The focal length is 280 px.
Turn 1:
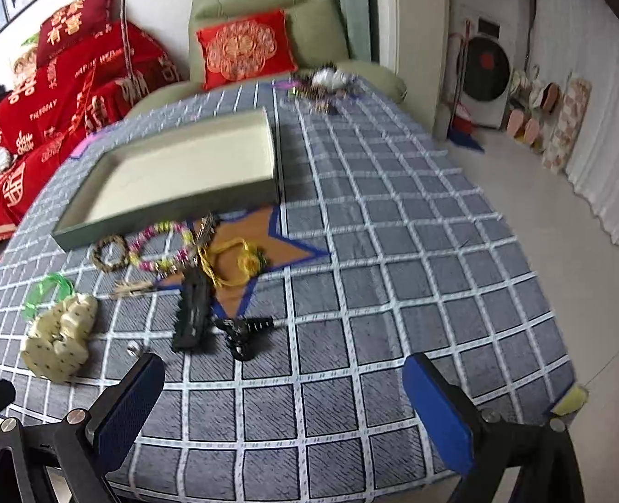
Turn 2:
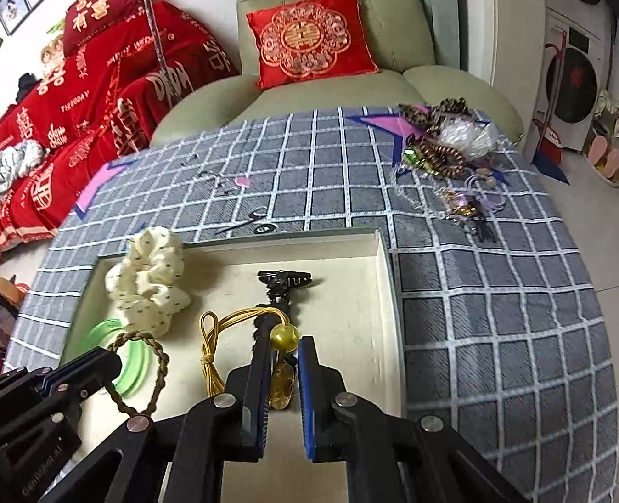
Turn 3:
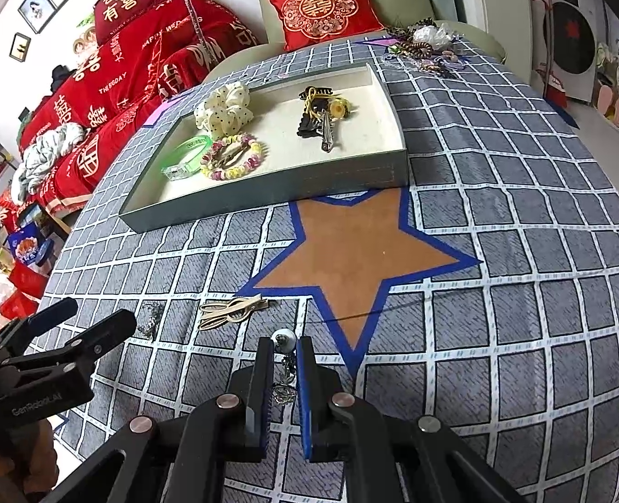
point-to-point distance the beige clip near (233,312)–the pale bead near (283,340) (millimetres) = 75
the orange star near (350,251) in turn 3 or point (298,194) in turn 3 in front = orange star near (350,251) in turn 3
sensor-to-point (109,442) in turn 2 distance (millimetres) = 47
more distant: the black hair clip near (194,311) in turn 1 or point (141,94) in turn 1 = point (141,94) in turn 1
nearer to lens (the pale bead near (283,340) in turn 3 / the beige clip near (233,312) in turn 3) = pale bead
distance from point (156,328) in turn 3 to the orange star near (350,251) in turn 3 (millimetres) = 162
